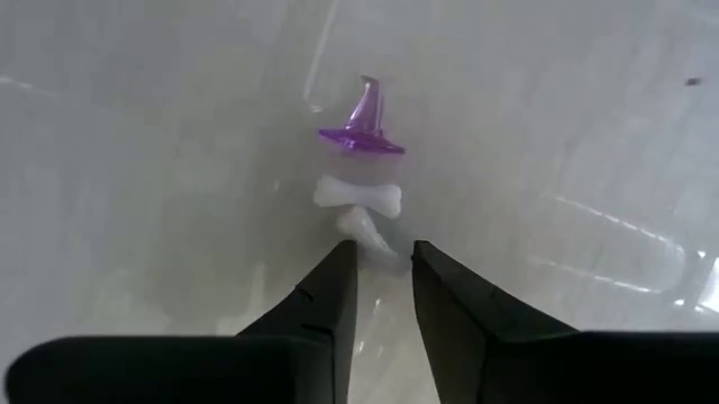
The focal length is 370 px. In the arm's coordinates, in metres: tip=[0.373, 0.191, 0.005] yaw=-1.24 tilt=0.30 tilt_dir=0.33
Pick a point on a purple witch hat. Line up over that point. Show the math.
Purple witch hat: pixel (364, 121)
Going straight down, the gripper lands at: (392, 262)
Offset right in the picture ≈ -0.009 m
Offset up in the picture ≈ 0.042 m
Picture right, in the arm's axes = (cos(yaw), sin(yaw)) = (cos(-1.24), sin(-1.24)) = (0.325, -0.946)
Picture up, in the arm's axes = (-sin(yaw), cos(yaw)) = (0.946, 0.325)
Move = offset right × picture right + offset up × picture up = -0.009 × (0.325, -0.946) + 0.042 × (0.946, 0.325) = (0.037, 0.022) m
Goal = tip + move = (0.373, 0.191) + (0.037, 0.022) = (0.410, 0.213) m
Distance to move = √(0.037² + 0.022²) = 0.043 m
Lined up before moving (within 0.02 m)? 0.043 ≥ 0.02, so no
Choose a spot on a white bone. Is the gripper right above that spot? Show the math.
White bone: pixel (367, 229)
Going straight down, the gripper lands at: (392, 262)
Offset right in the picture ≈ -0.007 m
Offset up in the picture ≈ 0.010 m
Picture right, in the arm's axes = (cos(yaw), sin(yaw)) = (cos(-1.24), sin(-1.24)) = (0.325, -0.946)
Picture up, in the arm's axes = (-sin(yaw), cos(yaw)) = (0.946, 0.325)
Move = offset right × picture right + offset up × picture up = -0.007 × (0.325, -0.946) + 0.010 × (0.946, 0.325) = (0.007, 0.010) m
Goal = tip + move = (0.373, 0.191) + (0.007, 0.010) = (0.380, 0.201) m
Distance to move = √(0.007² + 0.010²) = 0.012 m
Lined up (within 0.02 m)? 0.012 < 0.02, so yes
